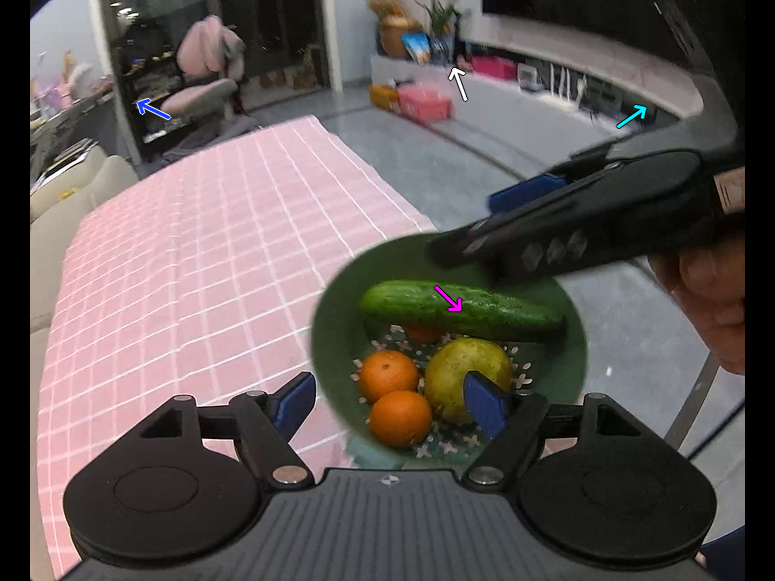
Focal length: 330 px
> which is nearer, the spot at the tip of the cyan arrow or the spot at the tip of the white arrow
The spot at the tip of the cyan arrow, by the look of it.
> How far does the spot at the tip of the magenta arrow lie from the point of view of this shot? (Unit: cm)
Roughly 23.1 cm from the viewpoint.
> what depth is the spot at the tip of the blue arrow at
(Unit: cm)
Its depth is about 153.5 cm.
